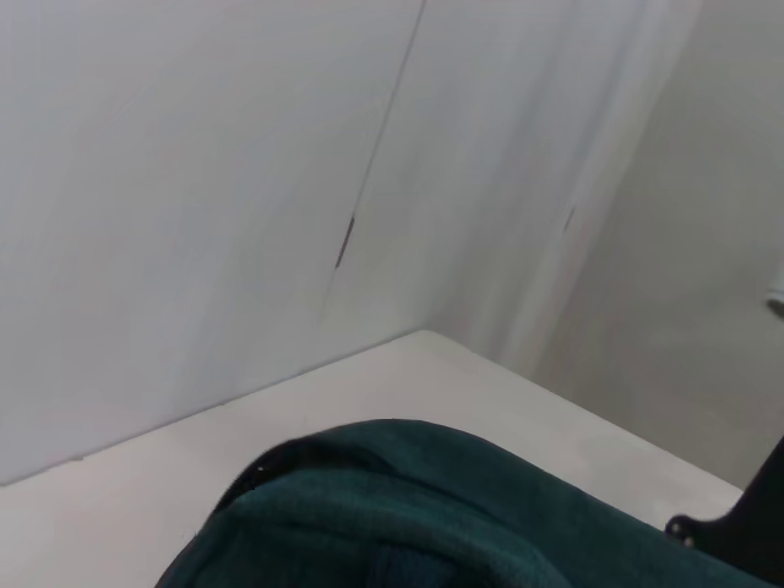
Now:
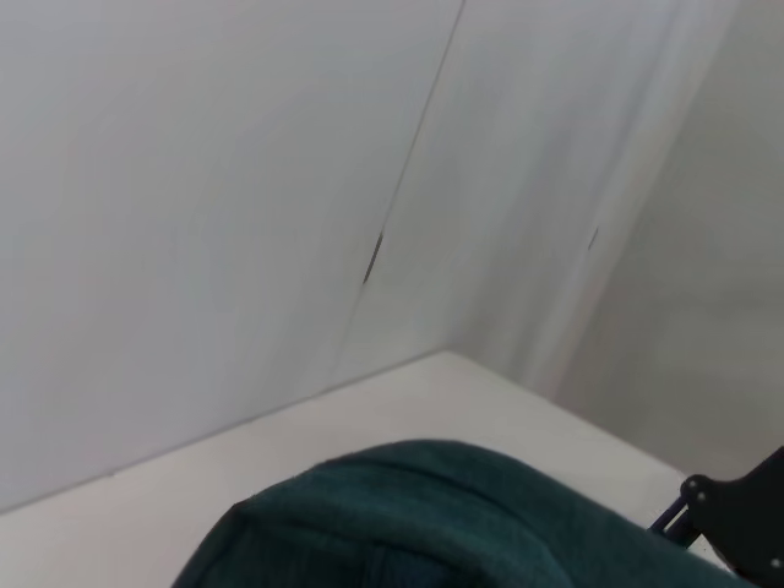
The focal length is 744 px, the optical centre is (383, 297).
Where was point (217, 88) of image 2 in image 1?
[178, 61]
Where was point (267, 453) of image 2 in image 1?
[240, 435]
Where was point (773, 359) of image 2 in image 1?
[747, 334]
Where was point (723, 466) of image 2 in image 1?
[698, 440]
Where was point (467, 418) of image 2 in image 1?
[443, 396]
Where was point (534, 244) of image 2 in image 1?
[510, 222]
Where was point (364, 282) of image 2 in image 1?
[337, 261]
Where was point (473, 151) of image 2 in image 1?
[446, 127]
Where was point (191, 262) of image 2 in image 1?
[156, 242]
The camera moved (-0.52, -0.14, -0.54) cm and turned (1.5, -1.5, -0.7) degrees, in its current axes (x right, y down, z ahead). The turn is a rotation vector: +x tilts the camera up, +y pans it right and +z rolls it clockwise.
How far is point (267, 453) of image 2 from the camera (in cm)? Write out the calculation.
In image 1: (240, 435)
Lens distortion: small
With the camera's turn undone = (240, 435) rotated by (-1.5, 1.5, 0.7) degrees = (258, 453)
Parallax in x = 258 - 267 = -9 px, too small to triangulate
Estimated depth ≈ 52.1 cm
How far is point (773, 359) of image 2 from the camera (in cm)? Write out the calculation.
In image 1: (747, 334)
Lens distortion: small
With the camera's turn undone = (747, 334) rotated by (-1.5, 1.5, 0.7) degrees = (772, 359)
Parallax in x = 772 - 773 = -1 px, too small to triangulate
Estimated depth ≈ 142.0 cm
